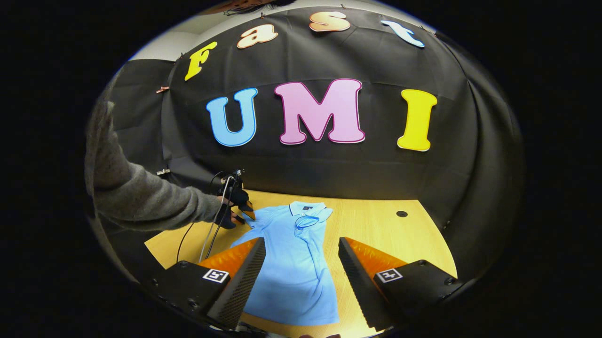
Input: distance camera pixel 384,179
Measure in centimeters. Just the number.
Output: 63
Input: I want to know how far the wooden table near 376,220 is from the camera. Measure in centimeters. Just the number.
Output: 52
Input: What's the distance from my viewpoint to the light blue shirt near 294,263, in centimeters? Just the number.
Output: 36
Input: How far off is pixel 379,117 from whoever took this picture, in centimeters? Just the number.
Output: 50
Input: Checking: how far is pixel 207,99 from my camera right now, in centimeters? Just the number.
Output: 56
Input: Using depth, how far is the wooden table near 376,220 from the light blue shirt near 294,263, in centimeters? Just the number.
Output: 37
